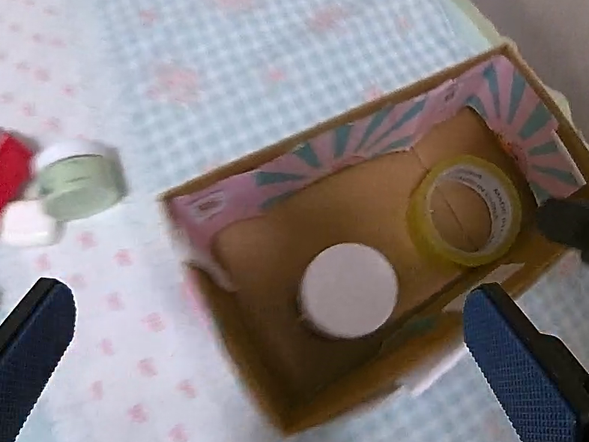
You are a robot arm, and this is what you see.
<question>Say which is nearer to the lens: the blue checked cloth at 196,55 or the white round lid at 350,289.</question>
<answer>The nearer one is the white round lid.</answer>
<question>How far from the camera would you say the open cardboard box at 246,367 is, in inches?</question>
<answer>It's about 10.8 inches away.</answer>
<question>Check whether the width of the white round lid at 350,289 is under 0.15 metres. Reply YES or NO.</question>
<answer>YES</answer>
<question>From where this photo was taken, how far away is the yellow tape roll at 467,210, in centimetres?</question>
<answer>40.0 centimetres, roughly.</answer>
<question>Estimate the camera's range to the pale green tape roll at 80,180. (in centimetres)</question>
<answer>36.1 centimetres from the camera.</answer>
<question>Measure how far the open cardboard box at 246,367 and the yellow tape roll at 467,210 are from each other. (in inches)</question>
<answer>Just about 9.9 inches.</answer>
